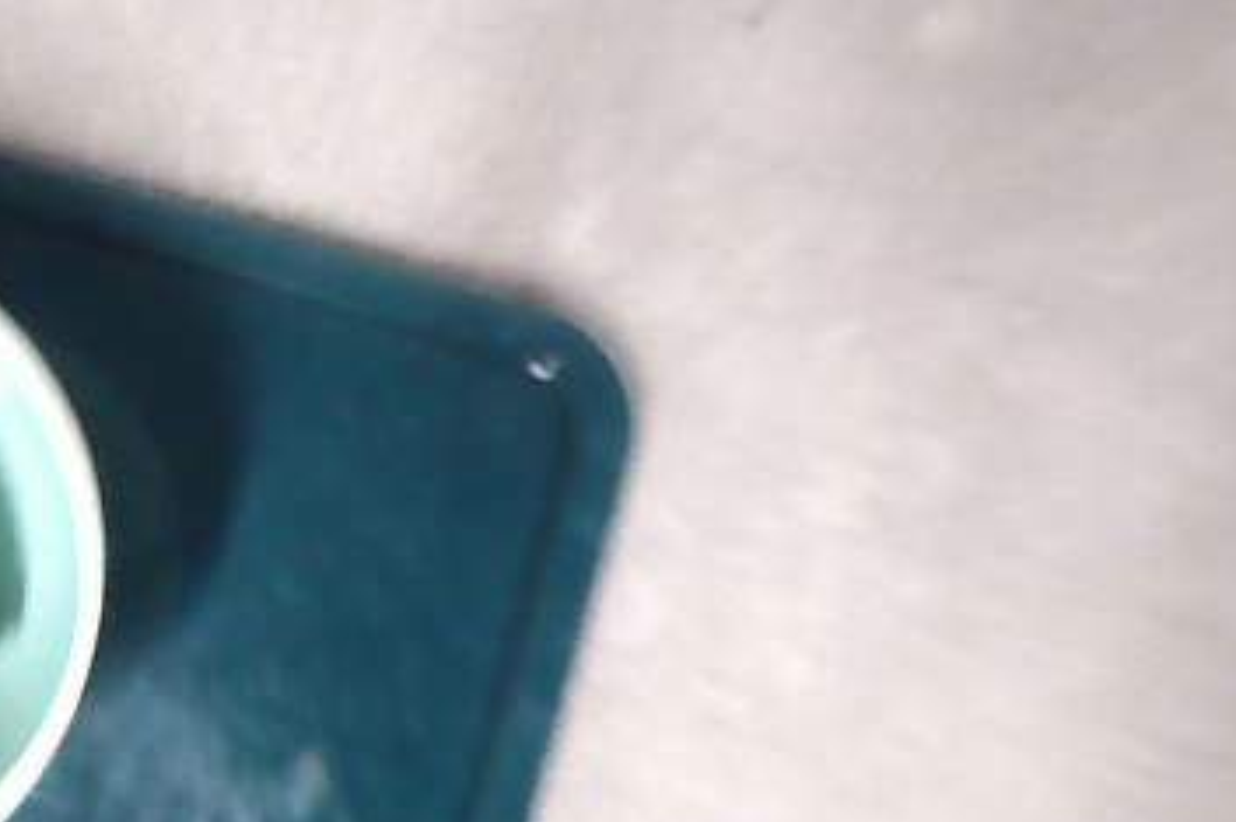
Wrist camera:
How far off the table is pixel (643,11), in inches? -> 0.0 in.
